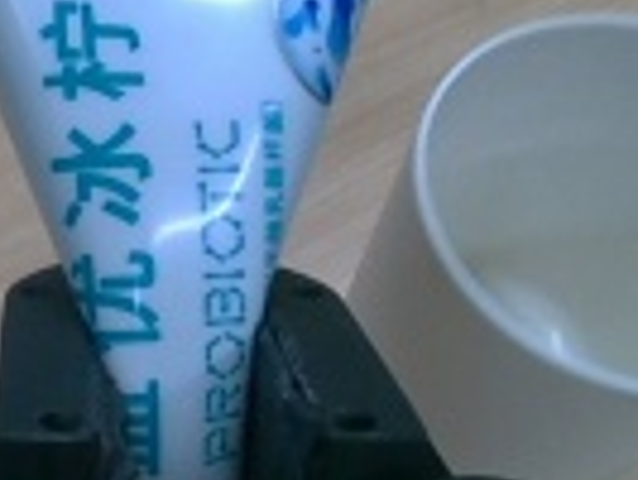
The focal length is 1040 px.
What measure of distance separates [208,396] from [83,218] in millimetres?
19

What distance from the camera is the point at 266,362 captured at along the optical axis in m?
0.091

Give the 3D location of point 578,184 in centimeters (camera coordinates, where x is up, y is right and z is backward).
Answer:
(1.2, 5.4, -24.9)

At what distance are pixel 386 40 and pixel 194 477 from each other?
25.6 centimetres

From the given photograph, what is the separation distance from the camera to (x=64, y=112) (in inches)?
3.33

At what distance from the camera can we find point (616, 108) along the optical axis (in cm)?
22.6

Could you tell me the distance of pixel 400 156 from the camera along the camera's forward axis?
31.2cm

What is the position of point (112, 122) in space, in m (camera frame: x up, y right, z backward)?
(0.010, -0.017, -0.085)

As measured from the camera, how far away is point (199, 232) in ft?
0.289

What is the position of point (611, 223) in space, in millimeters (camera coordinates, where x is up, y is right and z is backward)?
(3, 62, -253)

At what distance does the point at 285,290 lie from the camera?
101 mm

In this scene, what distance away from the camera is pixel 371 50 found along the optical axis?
331 mm

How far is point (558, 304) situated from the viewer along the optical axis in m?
0.281

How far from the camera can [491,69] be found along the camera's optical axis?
8.20 inches

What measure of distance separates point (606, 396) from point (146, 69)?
119 millimetres
